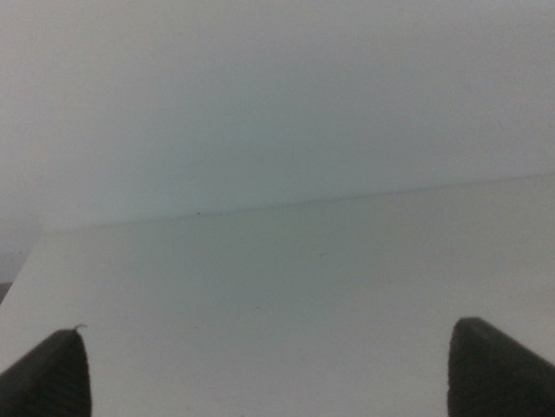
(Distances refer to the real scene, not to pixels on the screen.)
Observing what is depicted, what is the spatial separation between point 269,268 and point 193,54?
0.720 feet

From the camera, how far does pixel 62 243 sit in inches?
23.75

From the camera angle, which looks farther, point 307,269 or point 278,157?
point 278,157

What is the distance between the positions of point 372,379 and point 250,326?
0.105 m

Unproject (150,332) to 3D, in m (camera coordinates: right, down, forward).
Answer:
(-0.097, 0.095, 0.448)

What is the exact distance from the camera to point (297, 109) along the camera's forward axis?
0.599 m

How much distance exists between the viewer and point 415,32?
578mm

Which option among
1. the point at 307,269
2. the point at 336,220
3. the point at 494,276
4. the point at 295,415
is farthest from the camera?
the point at 336,220

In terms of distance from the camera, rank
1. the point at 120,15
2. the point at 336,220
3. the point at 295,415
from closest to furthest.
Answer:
the point at 295,415 < the point at 120,15 < the point at 336,220

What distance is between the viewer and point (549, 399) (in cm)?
8.6

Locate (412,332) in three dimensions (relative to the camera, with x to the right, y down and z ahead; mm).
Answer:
(96, 88, 424)

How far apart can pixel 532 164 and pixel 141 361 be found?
464 mm

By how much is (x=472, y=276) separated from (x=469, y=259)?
1.17 inches

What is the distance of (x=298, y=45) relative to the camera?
22.56 inches

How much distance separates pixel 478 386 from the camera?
106mm

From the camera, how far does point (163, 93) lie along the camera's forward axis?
581 mm

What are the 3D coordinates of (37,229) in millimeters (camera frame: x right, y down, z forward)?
(-260, 23, 632)

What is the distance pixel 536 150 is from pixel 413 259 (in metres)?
0.228

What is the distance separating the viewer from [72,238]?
61.1 cm

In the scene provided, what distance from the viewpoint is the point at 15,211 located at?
0.621 metres

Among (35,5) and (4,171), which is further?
(4,171)

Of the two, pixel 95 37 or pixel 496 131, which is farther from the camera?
pixel 496 131

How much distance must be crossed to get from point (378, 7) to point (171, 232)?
0.298 metres
